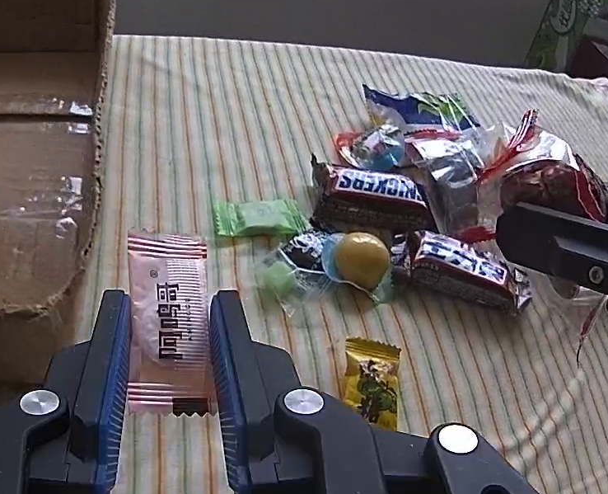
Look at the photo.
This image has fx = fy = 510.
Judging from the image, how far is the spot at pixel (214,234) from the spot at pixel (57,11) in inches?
7.6 in

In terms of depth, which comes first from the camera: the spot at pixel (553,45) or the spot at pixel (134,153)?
the spot at pixel (134,153)

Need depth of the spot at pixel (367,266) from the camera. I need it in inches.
9.4 in

